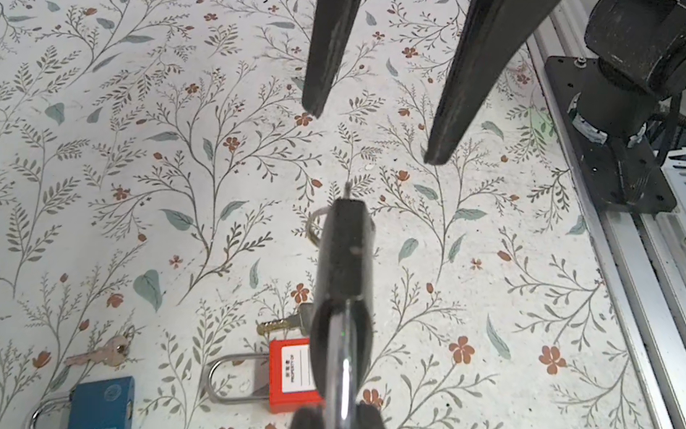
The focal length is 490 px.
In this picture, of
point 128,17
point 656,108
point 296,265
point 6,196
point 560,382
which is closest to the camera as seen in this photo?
point 560,382

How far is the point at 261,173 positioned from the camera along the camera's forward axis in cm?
44.3

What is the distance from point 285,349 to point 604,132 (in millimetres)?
351

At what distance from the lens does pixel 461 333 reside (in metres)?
0.37

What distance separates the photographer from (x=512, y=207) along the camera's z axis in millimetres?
433

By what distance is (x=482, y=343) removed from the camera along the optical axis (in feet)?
1.19

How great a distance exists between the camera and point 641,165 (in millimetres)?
447

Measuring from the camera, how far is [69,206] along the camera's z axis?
1.360ft

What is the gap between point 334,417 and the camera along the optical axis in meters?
0.09

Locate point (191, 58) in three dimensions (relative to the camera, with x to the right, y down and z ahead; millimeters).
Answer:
(-172, -166, 532)

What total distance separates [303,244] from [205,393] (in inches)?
4.91

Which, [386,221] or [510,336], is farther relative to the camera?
[386,221]

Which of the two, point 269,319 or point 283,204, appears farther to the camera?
point 283,204

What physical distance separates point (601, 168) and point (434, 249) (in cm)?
18.1

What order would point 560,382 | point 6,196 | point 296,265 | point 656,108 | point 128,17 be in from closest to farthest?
1. point 560,382
2. point 296,265
3. point 6,196
4. point 656,108
5. point 128,17

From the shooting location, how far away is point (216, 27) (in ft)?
1.86

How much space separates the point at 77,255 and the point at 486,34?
36.8 cm

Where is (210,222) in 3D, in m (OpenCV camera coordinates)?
(-0.112, 0.004, 0.412)

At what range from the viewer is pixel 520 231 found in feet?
1.38

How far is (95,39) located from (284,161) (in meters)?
0.29

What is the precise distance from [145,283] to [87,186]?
11.5 cm

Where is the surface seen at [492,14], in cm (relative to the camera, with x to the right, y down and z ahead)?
(4.0, -5.1, 12.8)

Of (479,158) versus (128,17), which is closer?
(479,158)
